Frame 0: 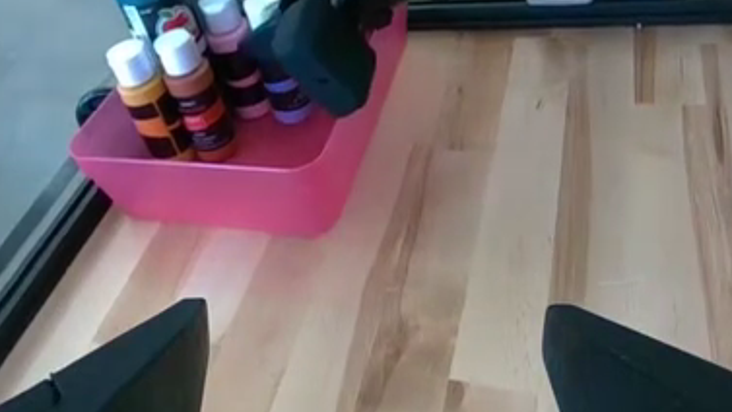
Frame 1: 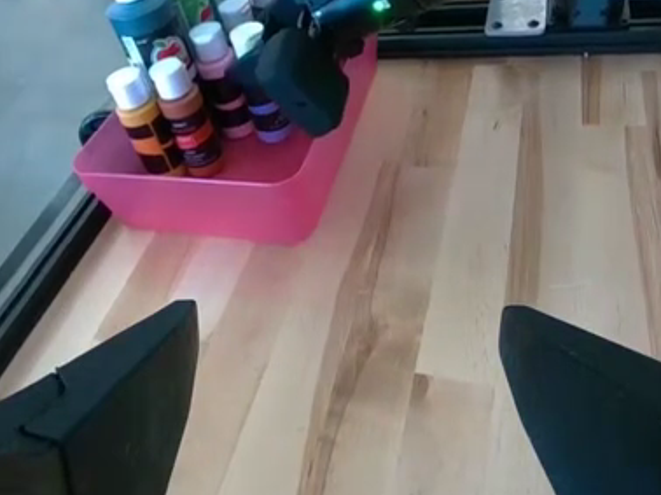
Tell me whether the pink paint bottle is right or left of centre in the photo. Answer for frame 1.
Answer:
left
